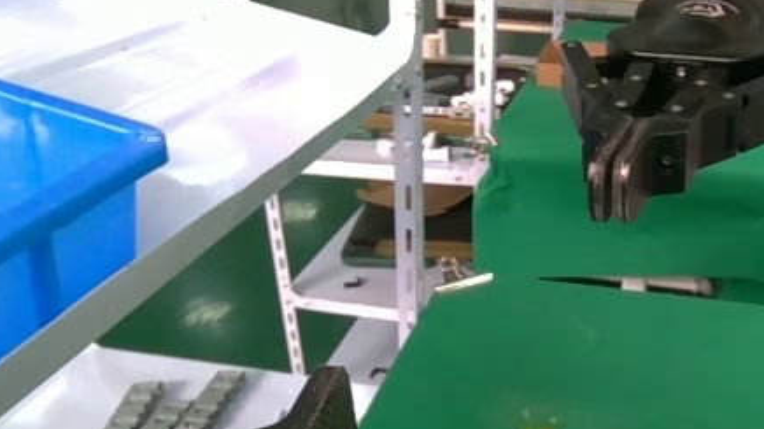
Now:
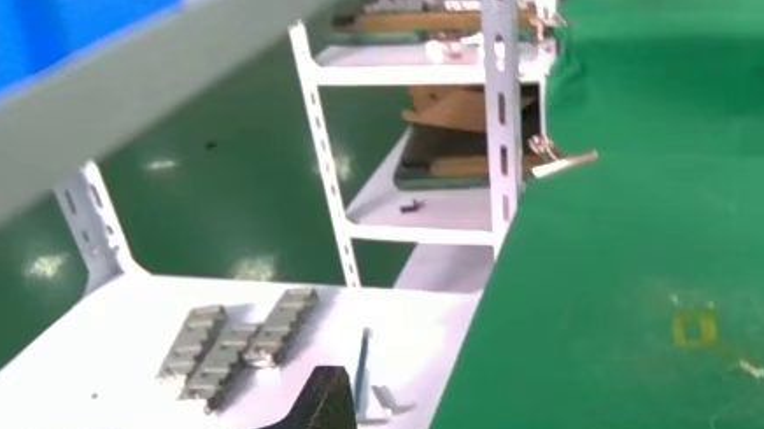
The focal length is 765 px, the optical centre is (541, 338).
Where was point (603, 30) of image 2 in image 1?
[528, 151]
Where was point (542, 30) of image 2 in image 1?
[475, 144]
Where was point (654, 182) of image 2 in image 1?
[534, 307]
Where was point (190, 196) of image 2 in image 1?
hidden
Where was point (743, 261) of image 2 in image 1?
[588, 384]
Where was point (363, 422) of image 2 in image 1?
out of view
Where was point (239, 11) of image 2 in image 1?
[172, 251]
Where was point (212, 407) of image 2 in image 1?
out of view
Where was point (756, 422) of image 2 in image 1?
out of view
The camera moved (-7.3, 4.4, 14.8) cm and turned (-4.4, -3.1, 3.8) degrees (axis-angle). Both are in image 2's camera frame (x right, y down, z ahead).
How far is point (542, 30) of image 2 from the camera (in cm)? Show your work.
In image 1: (475, 144)
Lens distortion: small
Corrected for the turn = (475, 144) rotated by (4.4, 3.1, -3.8) degrees = (501, 85)
Shift in y = 85 - 30 = 55 px
Pixels from centre = 85 - 338 = -253 px
Depth = (focal length * move down - pixels from centre * move ahead) / shift = (765 * 4.4 - (-253) * 14.8) / 55 = (3366 - (-3744.4)) / 55 = 7110.4 / 55 = 129.3 cm
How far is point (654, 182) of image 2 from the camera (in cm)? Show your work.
In image 1: (534, 307)
Lens distortion: small
Corrected for the turn = (534, 307) rotated by (4.4, 3.1, -3.8) degrees = (571, 247)
Shift in x = 571 - 654 = -83 px
Pixels from centre = 571 - 541 = 30 px
Depth = (focal length * move right - pixels from centre * move ahead) / shift = (765 * (-7.3) - 30 * 14.8) / (-83) = (-5584.5 - 444) / (-83) = -6028.5 / (-83) = 72.6 cm
